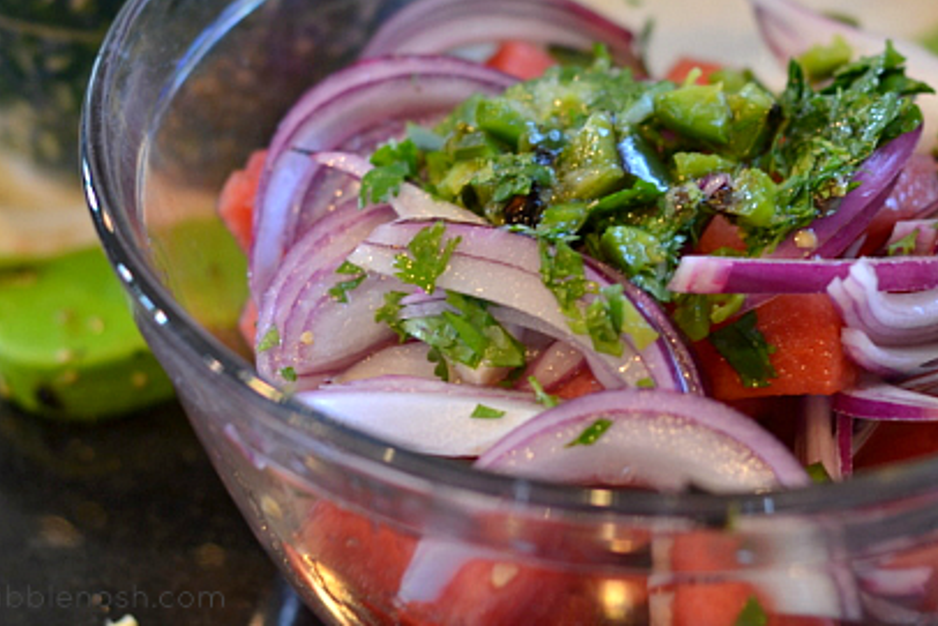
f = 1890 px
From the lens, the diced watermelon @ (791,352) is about 26.2 cm away.
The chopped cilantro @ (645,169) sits 27.4 cm from the camera.
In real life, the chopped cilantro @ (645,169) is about 8.2 cm long.
